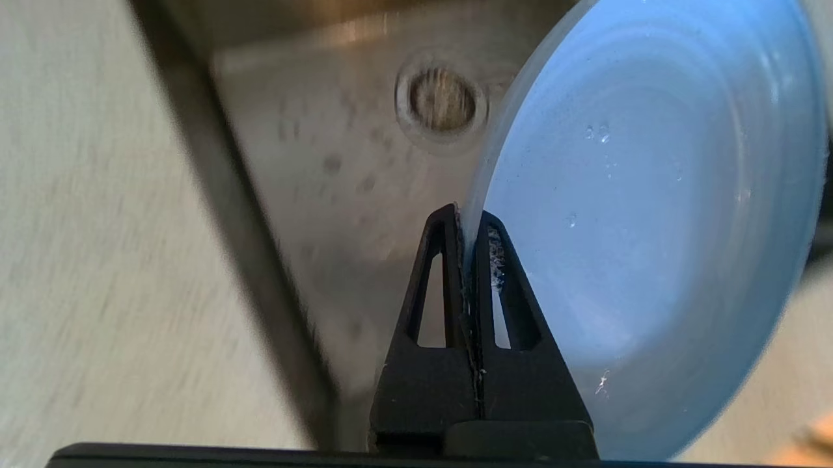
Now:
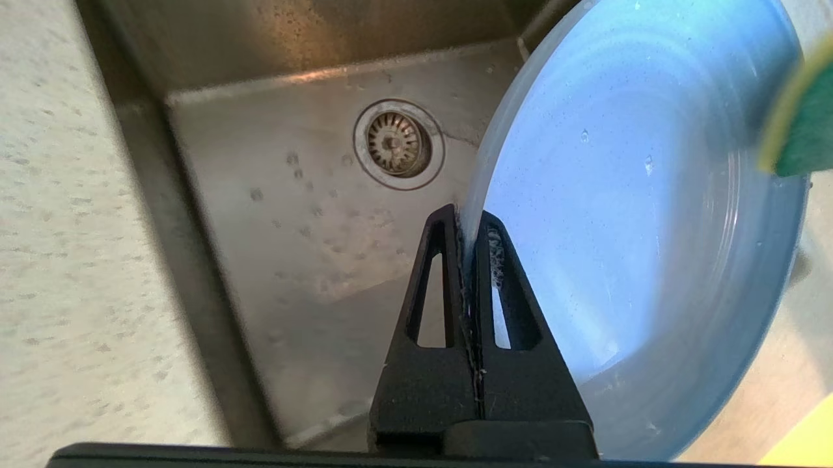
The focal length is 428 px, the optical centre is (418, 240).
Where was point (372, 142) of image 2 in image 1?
[414, 99]
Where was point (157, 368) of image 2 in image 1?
[223, 345]
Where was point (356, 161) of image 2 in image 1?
[396, 123]
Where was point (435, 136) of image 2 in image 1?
[477, 93]
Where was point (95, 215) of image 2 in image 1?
[158, 203]
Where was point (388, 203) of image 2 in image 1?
[430, 165]
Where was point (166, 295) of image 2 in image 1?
[227, 278]
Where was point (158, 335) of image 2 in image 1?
[222, 314]
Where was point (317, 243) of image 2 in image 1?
[359, 207]
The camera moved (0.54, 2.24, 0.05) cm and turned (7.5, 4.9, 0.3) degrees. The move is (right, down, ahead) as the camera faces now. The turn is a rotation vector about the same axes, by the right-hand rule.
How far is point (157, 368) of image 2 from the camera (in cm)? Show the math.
Same point in image 1: (223, 345)
Lens distortion: small
Without the rotation = (223, 345) rotated by (-7.5, -4.9, -0.3) degrees = (168, 414)
Shift in y = 414 − 368 = 46 px
Pixels from centre = 414 − 240 = 174 px
Depth = (focal length × move down − pixels from centre × move ahead) ÷ shift = (428 × 2.24 − 174 × 0.05) ÷ 46 = (958.72 − 8.7) ÷ 46 = 950.02 ÷ 46 = 20.7 cm
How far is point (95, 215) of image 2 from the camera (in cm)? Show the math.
Same point in image 1: (158, 203)
Lens distortion: small
Without the rotation = (158, 203) rotated by (-7.5, -4.9, -0.3) degrees = (106, 260)
Shift in y = 260 − 215 = 45 px
Pixels from centre = 260 − 240 = 20 px
Depth = (focal length × move down − pixels from centre × move ahead) ÷ shift = (428 × 2.24 − 20 × 0.05) ÷ 45 = (958.72 − 1) ÷ 45 = 957.72 ÷ 45 = 21.3 cm
